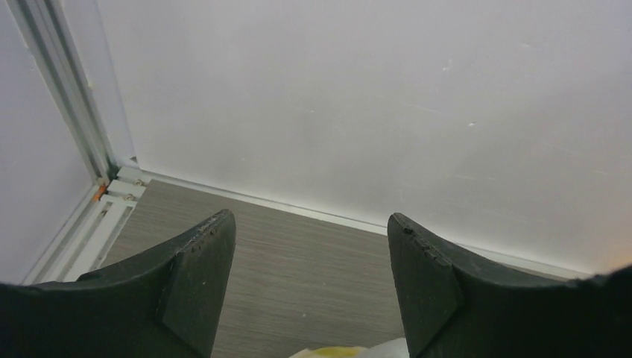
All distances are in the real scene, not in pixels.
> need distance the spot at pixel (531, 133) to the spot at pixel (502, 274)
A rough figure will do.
around 388 mm
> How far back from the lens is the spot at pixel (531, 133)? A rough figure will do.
around 386 mm
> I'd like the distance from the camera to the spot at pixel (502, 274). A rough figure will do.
around 75 mm
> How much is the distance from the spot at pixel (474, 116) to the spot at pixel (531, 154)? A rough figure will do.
around 103 mm
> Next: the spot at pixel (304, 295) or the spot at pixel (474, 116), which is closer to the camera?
the spot at pixel (474, 116)
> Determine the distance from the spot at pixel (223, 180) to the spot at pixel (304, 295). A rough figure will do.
around 218 mm
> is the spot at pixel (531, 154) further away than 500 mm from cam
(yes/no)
no
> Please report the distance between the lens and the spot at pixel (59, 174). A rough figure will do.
around 425 mm
